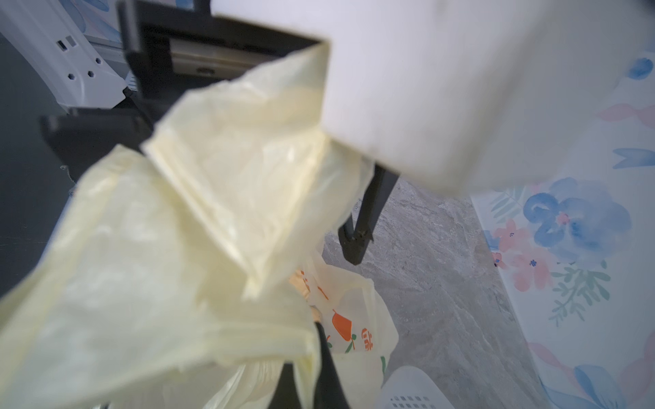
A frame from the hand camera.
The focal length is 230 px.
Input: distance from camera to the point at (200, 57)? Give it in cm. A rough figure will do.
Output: I'd estimate 7 centimetres.
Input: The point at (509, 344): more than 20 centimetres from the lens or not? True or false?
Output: true
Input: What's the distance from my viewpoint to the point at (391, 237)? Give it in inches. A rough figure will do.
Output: Around 20 inches.
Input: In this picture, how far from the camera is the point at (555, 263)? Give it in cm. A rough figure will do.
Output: Roughly 45 centimetres from the viewpoint.
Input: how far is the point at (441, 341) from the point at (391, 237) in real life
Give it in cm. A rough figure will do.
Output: approx 20 centimetres
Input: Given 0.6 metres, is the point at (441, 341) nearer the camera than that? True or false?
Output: true
